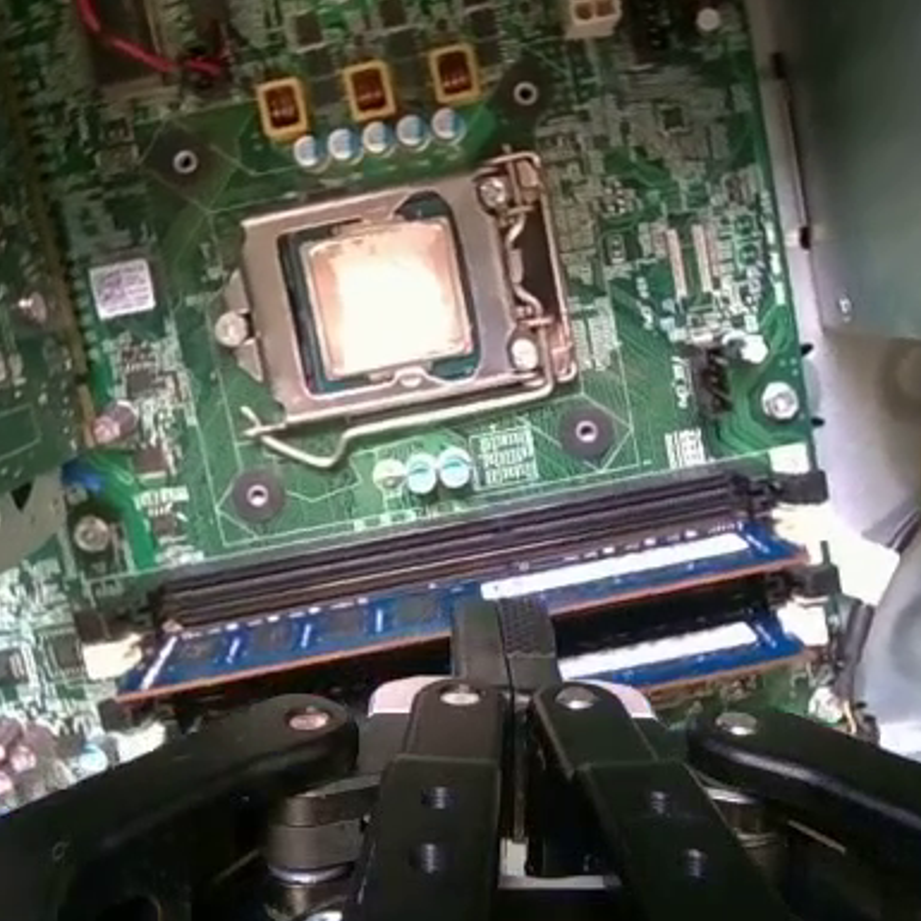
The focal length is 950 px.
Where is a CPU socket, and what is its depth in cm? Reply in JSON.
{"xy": [407, 297], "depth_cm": 20.4}
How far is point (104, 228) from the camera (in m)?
0.208
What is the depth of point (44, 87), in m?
0.204
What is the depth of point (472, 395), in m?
0.209
